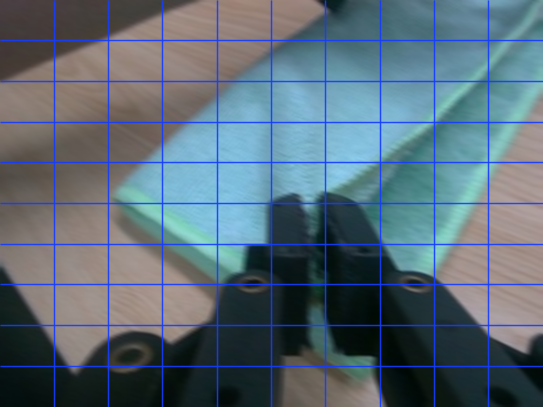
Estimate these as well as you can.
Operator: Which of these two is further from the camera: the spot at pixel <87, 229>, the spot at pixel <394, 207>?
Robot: spot at pixel <87, 229>
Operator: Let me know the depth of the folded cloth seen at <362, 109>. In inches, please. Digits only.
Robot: 6.5
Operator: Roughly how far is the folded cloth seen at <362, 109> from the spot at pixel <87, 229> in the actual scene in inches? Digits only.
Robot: 5.4
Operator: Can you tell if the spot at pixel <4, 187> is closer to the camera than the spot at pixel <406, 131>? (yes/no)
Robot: No
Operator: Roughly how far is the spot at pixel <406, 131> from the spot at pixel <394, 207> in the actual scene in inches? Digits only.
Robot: 1.5
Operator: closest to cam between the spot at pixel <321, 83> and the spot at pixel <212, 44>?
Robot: spot at pixel <321, 83>
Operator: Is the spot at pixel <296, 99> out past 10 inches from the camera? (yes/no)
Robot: No
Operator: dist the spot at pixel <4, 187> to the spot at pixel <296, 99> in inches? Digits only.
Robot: 6.3
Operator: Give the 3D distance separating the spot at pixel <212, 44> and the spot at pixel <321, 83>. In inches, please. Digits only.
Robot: 4.7
